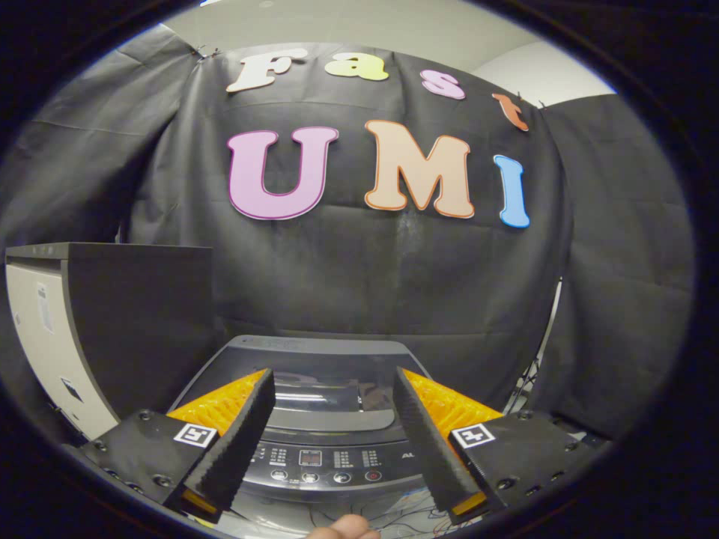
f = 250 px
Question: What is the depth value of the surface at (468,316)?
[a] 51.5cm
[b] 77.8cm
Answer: a

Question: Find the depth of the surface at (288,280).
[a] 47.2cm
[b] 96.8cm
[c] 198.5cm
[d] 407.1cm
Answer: a

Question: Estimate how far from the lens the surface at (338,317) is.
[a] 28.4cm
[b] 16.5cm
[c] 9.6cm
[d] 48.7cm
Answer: d

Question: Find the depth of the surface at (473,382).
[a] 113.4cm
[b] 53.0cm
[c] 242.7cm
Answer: b

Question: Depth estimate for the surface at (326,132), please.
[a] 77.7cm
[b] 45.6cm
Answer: b

